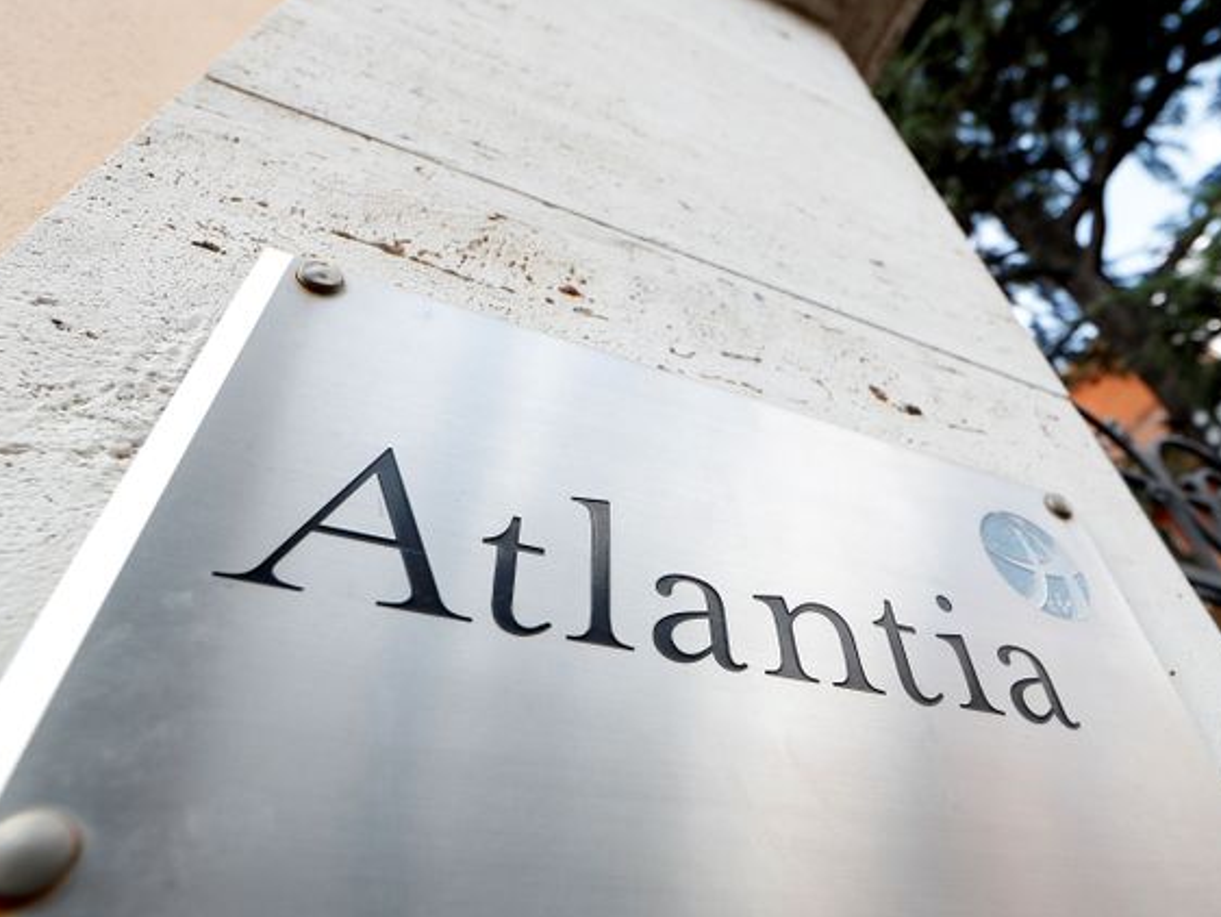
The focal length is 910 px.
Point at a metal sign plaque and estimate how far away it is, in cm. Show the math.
Position in the image: (570, 722)
Endpoints: (5, 689), (1211, 765)
Span in pixels = √((1211 − 5)² + (765 − 689)²) = 1208 px
Real span ≈ 27.7 cm
Distance = focal length × real span ÷ span in pixels = 910 × 27.7 ÷ 1208 = 20.9 cm
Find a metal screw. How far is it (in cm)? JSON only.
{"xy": [27, 855], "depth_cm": 15.0}
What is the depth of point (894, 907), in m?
0.208
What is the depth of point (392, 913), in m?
0.168
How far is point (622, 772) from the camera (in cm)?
20.1
